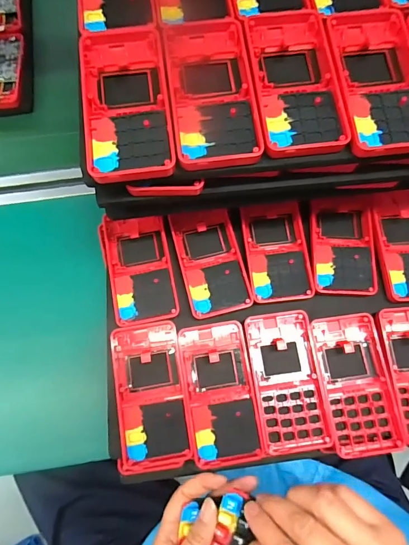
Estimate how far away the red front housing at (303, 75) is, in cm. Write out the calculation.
Edge pixels: (284, 12), (311, 155)
Physical size ≈ 11.3 cm
Size in the image = √((311 − 284)² + (155 − 12)²) = 146 px
Focal length ≈ 360 px
Distance = focal length × physical size / size in the image = 360 × 11.3 / 146 = 27.9 cm
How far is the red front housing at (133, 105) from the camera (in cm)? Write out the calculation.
Edge pixels: (115, 31), (133, 180)
Physical size ≈ 11.3 cm
Size in the image = √((133 − 115)² + (180 − 31)²) = 150 px
Distance = focal length × physical size / size in the image = 360 × 11.3 / 150 = 27.1 cm
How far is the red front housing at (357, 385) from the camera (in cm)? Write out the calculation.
Edge pixels: (338, 316), (373, 455)
Physical size ≈ 13.4 cm
Size in the image = √((373 − 338)² + (455 − 316)²) = 143 px
Distance = focal length × physical size / size in the image = 360 × 13.4 / 143 = 33.7 cm
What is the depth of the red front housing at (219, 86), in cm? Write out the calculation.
Edge pixels: (204, 21), (224, 168)
Physical size ≈ 11.3 cm
Size in the image = √((224 − 204)² + (168 − 21)²) = 148 px
Distance = focal length × physical size / size in the image = 360 × 11.3 / 148 = 27.5 cm
